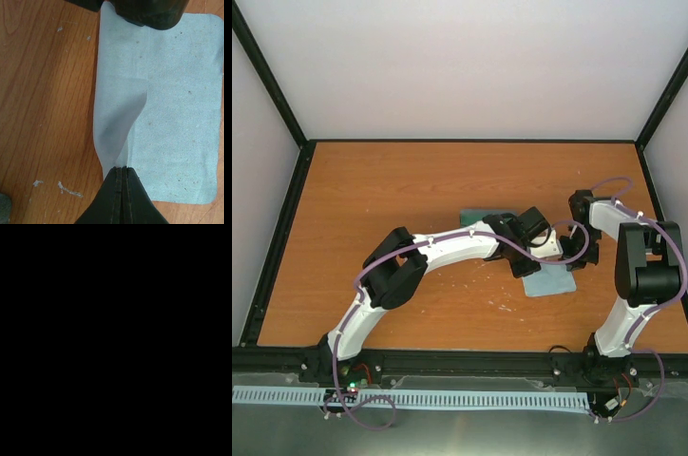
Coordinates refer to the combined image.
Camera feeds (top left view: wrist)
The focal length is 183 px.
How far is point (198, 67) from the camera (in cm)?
13.4
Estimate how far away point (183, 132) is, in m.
0.13
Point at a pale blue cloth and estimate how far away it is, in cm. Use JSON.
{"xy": [176, 93], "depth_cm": 13.3}
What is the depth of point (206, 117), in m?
0.13
